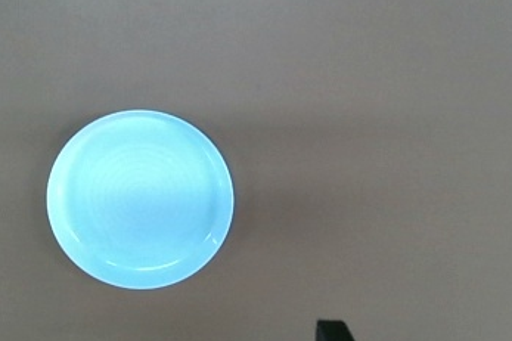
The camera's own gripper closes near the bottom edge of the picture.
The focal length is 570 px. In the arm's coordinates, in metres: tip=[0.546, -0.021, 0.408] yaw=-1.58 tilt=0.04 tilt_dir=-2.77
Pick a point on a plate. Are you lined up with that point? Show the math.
Plate: at (139, 189)
Spot straight below the gripper: (170, 125)
Error right in the image ~ -0.033 m
Error up in the image ~ -0.066 m
Image right, in the arm's axes = (cos(yaw), sin(yaw)) = (cos(-1.58), sin(-1.58)) = (-0.009, -1.000)
Image up, in the arm's axes = (-sin(yaw), cos(yaw)) = (1.000, -0.009)
Move = error right * image right + error up * image up = -0.033 * (-0.009, -1.000) + (-0.066) * (1.000, -0.009) = (-0.066, 0.034) m
New position = tip + move = (0.546, -0.021) + (-0.066, 0.034) = (0.480, 0.013) m
Distance to move = sqrt((-0.066)**2 + 0.034**2) = 0.074 m
Lined up (within 0.02 m)? 0.074 >= 0.02, so no
